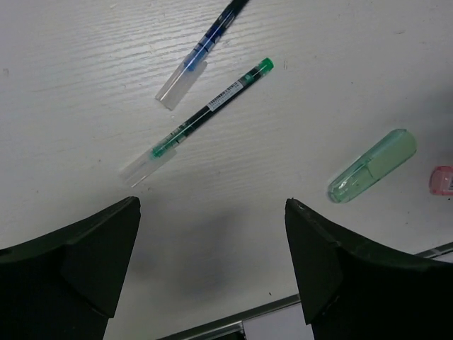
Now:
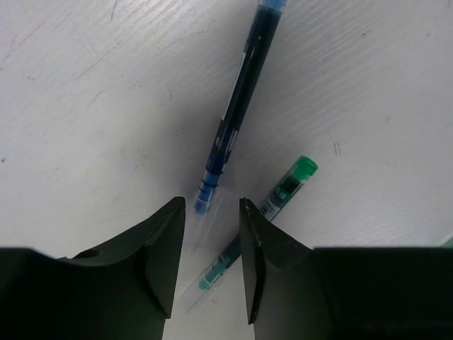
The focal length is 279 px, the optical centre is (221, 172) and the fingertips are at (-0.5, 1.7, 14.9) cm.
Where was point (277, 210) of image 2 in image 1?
[241, 87]
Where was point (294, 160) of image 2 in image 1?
[260, 60]
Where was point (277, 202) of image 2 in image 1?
[243, 81]
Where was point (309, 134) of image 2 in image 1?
[273, 46]
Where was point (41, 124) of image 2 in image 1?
out of view
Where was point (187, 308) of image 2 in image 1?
[127, 184]
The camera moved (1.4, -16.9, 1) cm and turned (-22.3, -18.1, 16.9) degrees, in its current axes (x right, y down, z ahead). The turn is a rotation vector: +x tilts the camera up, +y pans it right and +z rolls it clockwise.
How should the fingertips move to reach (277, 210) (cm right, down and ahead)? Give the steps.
Match in image 1: (241, 87)
Lens distortion: small
With the camera's turn undone = (241, 87) rotated by (22.3, 18.1, -16.9) degrees = (297, -86)
Disparity in y = -86 - 210 = -296 px
Pixels from centre = -86 - 172 = -258 px
Depth = (focal length * move down - pixels from centre * move ahead) / disparity = (279 * (-16.9) - (-258) * 1) / (-296) = (-4715.1 - (-258)) / (-296) = -4457.1 / (-296) = 15.1 cm
Right of the camera = (x - centre x) * depth / focal length = (277 - 221) * 15.1 / 279 = 3.0 cm
Down from the camera = (y - centre y) * depth / focal length = (210 - 172) * 15.1 / 279 = 2.1 cm
Offset = (right, down, depth) - fingertips = (3.0, 2.1, 15.1) - (-0.5, 1.7, 14.9) = (3.5, 0.4, 0.2) cm
Between the fingers? maybe
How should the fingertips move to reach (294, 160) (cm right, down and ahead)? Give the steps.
Match in image 1: (260, 60)
Lens distortion: small
With the camera's turn undone = (260, 60) rotated by (22.3, 18.1, -16.9) degrees = (314, -147)
Disparity in y = -147 - 160 = -307 px
Pixels from centre = -147 - 172 = -319 px
Depth = (focal length * move down - pixels from centre * move ahead) / disparity = (279 * (-16.9) - (-319) * 1) / (-307) = (-4715.1 - (-319)) / (-307) = -4396.1 / (-307) = 14.3 cm
Right of the camera = (x - centre x) * depth / focal length = (294 - 221) * 14.3 / 279 = 3.7 cm
Down from the camera = (y - centre y) * depth / focal length = (160 - 172) * 14.3 / 279 = -0.6 cm
Offset = (right, down, depth) - fingertips = (3.7, -0.6, 14.3) - (-0.5, 1.7, 14.9) = (4.2, -2.3, -0.6) cm
Between the fingers? no
